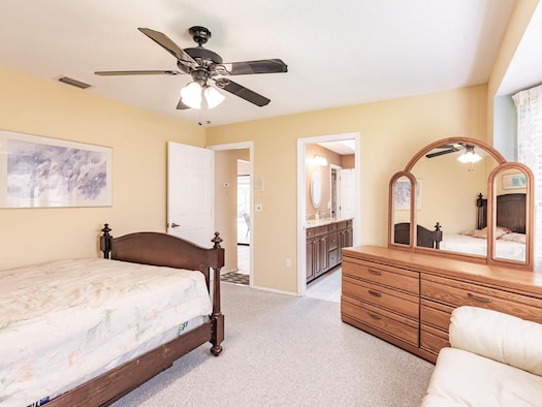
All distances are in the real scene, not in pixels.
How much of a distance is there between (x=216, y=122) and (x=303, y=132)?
1.39 m

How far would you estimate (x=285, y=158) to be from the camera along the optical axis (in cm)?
396

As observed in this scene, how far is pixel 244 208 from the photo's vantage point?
381 inches

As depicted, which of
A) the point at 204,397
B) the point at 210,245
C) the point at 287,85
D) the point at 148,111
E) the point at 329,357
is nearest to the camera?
the point at 204,397

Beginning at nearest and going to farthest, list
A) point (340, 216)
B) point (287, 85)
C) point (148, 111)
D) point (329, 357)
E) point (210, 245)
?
point (329, 357) < point (287, 85) < point (148, 111) < point (210, 245) < point (340, 216)

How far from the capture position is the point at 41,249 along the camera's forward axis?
293 cm

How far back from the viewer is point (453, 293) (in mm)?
2022

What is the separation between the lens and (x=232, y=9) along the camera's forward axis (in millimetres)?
1772

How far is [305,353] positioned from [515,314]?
1504mm

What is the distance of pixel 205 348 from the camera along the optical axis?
253cm

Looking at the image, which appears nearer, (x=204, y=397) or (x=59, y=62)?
(x=204, y=397)

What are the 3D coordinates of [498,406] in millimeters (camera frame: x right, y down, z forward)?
(892, 796, 1088)

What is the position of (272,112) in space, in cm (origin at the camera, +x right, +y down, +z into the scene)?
(2, -120, 382)

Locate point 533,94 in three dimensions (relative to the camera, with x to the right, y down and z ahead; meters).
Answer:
(1.98, -0.82, 2.07)

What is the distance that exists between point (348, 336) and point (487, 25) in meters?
2.63

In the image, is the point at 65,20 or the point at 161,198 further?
the point at 161,198

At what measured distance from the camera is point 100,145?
335cm

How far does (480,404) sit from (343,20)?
2139 millimetres

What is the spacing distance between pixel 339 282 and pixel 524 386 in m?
3.31

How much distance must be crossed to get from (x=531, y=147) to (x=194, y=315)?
9.33ft

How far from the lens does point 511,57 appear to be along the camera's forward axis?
1.76 meters

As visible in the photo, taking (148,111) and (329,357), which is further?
(148,111)

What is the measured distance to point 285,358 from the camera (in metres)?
2.31
